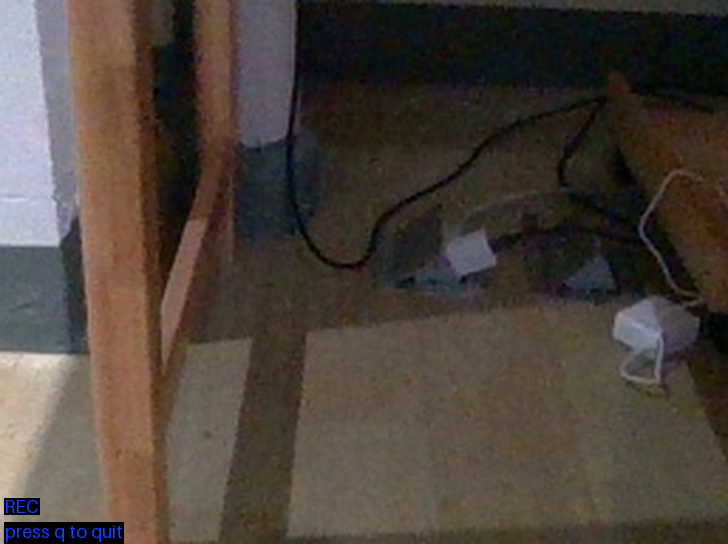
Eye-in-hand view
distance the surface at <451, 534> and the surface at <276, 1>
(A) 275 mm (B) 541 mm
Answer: B
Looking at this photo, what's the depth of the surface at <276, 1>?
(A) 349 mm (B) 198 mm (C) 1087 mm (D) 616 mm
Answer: C
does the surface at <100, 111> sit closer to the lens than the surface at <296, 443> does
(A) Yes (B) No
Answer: A
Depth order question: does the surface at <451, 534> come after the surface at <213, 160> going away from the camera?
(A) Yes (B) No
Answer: B
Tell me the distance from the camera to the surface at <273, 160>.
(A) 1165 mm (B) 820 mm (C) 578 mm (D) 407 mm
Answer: A
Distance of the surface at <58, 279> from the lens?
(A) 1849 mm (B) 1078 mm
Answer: B
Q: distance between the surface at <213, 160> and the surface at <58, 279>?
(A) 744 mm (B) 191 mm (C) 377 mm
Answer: B
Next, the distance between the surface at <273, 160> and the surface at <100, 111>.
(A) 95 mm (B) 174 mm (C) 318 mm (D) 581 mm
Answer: D
